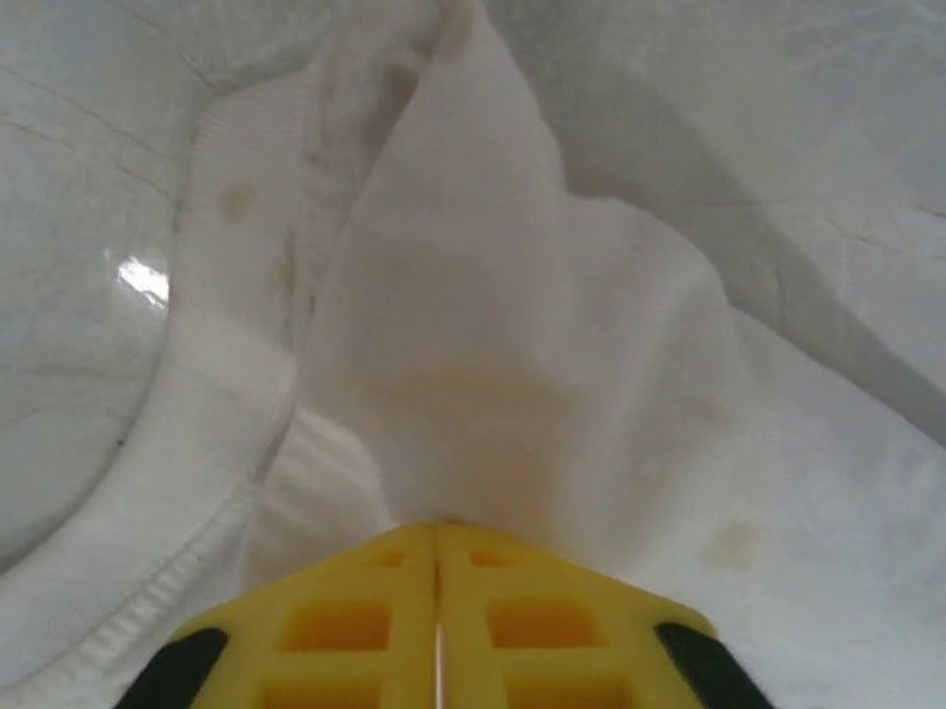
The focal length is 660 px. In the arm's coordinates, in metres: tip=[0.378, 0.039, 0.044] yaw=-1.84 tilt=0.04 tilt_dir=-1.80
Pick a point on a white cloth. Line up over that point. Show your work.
White cloth: pixel (529, 366)
Spot straight below the gripper: (430, 445)
Gap right in the picture ≈ 0.013 m
Gap up in the picture ≈ 0.025 m
Picture right, in the arm's axes = (cos(yaw), sin(yaw)) = (cos(-1.84), sin(-1.84)) = (-0.266, -0.964)
Picture up, in the arm's axes = (-sin(yaw), cos(yaw)) = (0.964, -0.266)
Move = gap right * picture right + gap up * picture up = 0.013 * (-0.266, -0.964) + 0.025 * (0.964, -0.266) = (0.021, -0.019) m
Goal = tip + move = (0.378, 0.039) + (0.021, -0.019) = (0.399, 0.020) m
Length of the move = sqrt(0.021^2 + (-0.019)^2) = 0.028 m
Already lined up (within 0.02 m)? 0.028 >= 0.02, so no
